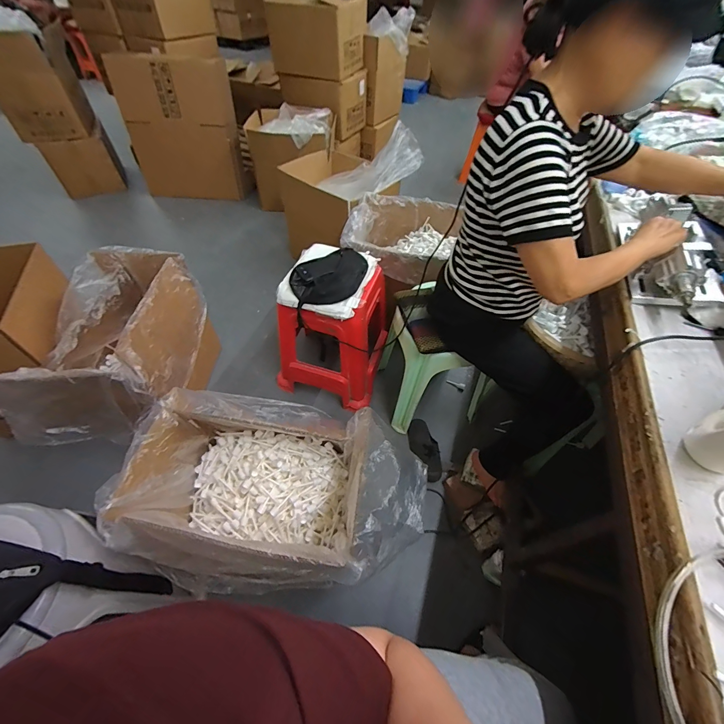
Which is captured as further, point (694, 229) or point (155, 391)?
point (155, 391)

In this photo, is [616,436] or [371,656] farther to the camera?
[616,436]

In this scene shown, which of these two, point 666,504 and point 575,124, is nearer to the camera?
point 666,504

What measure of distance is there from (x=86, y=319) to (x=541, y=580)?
55.16 inches

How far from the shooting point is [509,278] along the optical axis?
2.355ft

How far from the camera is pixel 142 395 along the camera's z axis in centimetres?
87.8

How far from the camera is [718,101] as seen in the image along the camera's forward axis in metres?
1.659

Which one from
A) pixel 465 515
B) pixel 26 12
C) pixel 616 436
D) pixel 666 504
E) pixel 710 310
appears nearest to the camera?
pixel 666 504

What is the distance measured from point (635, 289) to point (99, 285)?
1432 millimetres

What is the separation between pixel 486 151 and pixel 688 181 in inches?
17.62

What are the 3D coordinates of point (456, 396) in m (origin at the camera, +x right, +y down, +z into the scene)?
(0.392, 0.143, 1.386)

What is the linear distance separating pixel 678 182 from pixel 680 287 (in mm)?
263

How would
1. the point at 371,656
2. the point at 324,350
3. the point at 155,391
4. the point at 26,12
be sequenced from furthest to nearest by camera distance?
1. the point at 26,12
2. the point at 324,350
3. the point at 155,391
4. the point at 371,656

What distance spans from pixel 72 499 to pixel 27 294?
788mm

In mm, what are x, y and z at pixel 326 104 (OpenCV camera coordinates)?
(-219, -1597, 2068)

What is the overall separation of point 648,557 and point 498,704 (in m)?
0.266

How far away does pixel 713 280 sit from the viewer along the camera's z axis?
63.6 centimetres

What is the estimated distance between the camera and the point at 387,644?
254 mm

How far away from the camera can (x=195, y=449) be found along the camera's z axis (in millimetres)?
853

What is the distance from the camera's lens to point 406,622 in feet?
2.972

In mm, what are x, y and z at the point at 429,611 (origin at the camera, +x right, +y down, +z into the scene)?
(192, 713, 952)

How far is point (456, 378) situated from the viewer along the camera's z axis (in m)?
1.415

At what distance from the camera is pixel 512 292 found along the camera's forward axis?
0.749m
